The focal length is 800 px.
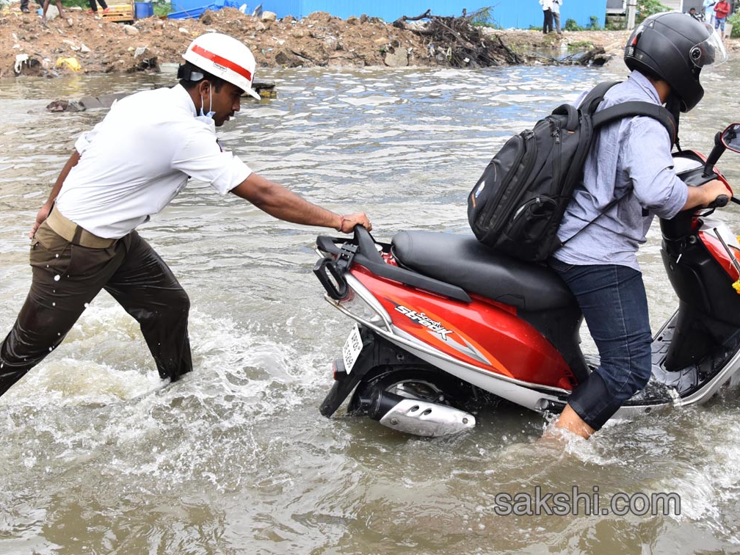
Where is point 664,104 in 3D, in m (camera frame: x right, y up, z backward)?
(1.18, 0.69, -3.24)

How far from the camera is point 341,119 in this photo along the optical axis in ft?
41.9

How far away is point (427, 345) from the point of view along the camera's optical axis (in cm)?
329

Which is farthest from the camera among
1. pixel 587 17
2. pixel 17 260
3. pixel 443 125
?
pixel 587 17

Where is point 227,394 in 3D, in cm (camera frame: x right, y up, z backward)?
(-73, -60, -416)

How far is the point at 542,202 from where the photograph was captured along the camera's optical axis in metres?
3.09

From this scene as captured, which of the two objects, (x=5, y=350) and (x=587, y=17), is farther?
(x=587, y=17)

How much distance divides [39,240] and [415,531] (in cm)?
196

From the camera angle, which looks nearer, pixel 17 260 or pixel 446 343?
pixel 446 343

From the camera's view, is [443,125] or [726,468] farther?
[443,125]

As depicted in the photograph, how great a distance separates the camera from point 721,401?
161 inches

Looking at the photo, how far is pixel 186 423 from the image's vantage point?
3.85m

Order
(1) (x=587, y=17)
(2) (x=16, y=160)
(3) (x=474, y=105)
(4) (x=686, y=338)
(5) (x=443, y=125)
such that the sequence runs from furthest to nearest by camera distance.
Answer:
(1) (x=587, y=17) > (3) (x=474, y=105) > (5) (x=443, y=125) > (2) (x=16, y=160) > (4) (x=686, y=338)

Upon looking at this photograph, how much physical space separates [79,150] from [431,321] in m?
1.69

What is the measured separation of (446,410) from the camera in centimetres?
344

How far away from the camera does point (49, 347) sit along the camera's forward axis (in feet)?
11.7

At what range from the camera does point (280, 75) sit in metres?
19.3

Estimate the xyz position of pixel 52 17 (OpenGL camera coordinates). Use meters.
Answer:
(-8.44, 6.92, -21.20)

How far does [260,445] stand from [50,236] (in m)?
1.29

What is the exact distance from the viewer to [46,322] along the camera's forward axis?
11.3 ft

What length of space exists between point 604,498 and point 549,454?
287 millimetres

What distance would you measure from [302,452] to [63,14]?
21.3m

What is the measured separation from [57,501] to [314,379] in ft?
5.06
